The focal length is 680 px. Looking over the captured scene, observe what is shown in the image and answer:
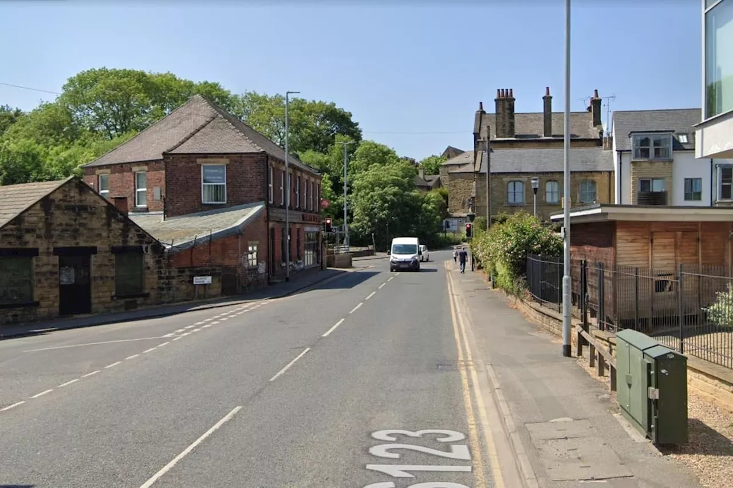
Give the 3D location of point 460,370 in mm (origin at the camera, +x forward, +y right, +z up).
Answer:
(13023, 1799, -2431)

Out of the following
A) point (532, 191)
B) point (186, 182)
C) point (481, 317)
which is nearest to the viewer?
point (481, 317)

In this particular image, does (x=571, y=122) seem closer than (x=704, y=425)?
No

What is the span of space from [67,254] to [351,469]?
19.8 meters

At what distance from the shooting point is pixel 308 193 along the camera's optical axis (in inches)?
1849

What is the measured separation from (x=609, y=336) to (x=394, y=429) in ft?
20.3

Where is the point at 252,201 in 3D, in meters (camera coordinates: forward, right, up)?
(35.31, -5.92, 2.24)

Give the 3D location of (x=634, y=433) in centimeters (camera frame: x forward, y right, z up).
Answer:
(804, 317, -225)

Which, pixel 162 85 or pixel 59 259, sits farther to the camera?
pixel 162 85

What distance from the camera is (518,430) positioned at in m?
8.54

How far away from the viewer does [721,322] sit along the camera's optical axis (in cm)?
940

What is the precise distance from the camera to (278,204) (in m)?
38.3

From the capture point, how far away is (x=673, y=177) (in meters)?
47.6

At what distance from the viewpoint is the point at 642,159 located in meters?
48.1

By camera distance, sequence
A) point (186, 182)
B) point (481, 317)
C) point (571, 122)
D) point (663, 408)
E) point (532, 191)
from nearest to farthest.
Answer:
point (663, 408), point (481, 317), point (186, 182), point (532, 191), point (571, 122)

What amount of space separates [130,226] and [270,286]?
10.1 metres

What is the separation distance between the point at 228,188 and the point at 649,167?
3003 centimetres

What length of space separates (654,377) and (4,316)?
20.9 metres

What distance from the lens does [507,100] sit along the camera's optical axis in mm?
70938

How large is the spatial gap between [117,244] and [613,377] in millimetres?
20261

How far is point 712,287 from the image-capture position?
11.9m

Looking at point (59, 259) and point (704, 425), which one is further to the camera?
point (59, 259)

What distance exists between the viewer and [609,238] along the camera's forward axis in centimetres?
1772
